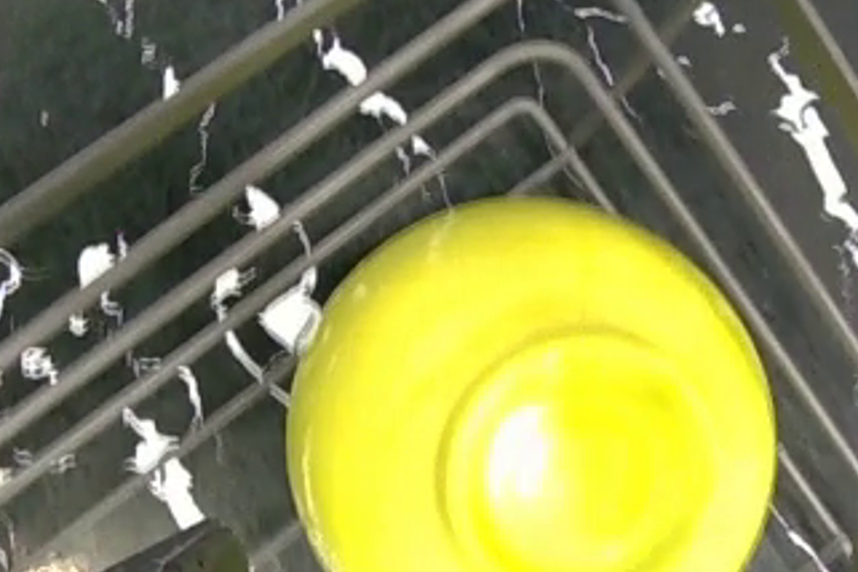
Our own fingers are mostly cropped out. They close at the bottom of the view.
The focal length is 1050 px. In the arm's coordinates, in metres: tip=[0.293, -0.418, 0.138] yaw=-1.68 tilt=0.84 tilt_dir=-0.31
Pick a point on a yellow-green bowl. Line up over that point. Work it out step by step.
Yellow-green bowl: pixel (530, 447)
Going straight down, the gripper lands at: (507, 511)
Offset right in the picture ≈ 0.005 m
Offset up in the picture ≈ 0.012 m
Picture right, in the arm's axes = (cos(yaw), sin(yaw)) = (cos(-1.68), sin(-1.68)) = (-0.109, -0.994)
Picture up, in the arm's axes = (-sin(yaw), cos(yaw)) = (0.994, -0.109)
Move = offset right · picture right + offset up · picture up = 0.005 · (-0.109, -0.994) + 0.012 · (0.994, -0.109) = (0.011, -0.006) m
Target = tip + move = (0.293, -0.418) + (0.011, -0.006) = (0.304, -0.424) m
Distance to move = √(0.011² + (-0.006)²) = 0.013 m
Lined up to begin with (within 0.02 m)? 0.013 < 0.02, so yes
